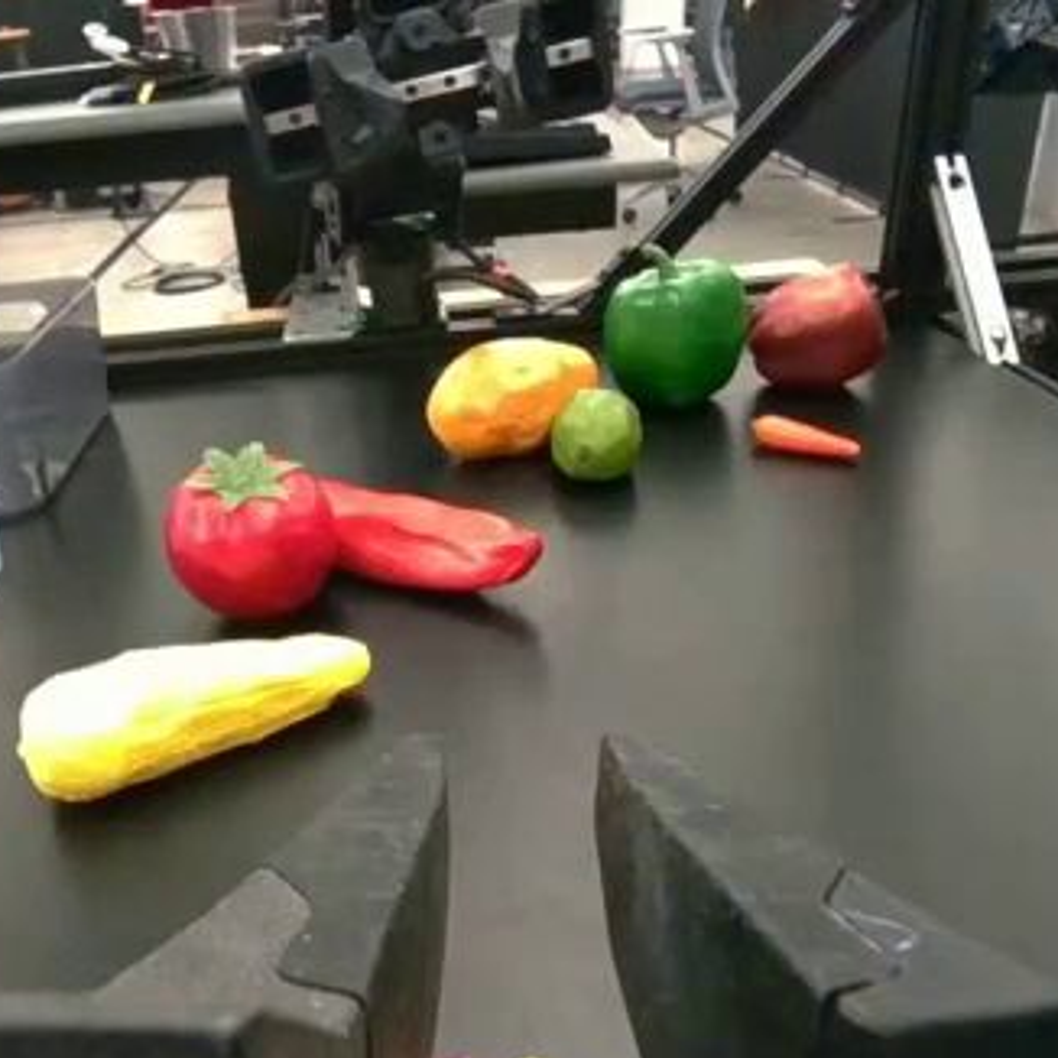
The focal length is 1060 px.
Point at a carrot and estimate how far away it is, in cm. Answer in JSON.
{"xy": [790, 436], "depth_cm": 55.1}
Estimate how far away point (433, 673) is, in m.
0.401
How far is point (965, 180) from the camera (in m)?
0.704
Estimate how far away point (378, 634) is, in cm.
43.0
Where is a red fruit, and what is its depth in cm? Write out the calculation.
Location: (248, 514)
Endpoints: (174, 493), (325, 575)
Apparent size = √((325 - 174)² + (575 - 493)²) = 172 px
Physical size ≈ 6.9 cm
Distance from the camera = focal length × physical size / apparent size = 1060 × 6.9 / 172 = 42.5 cm
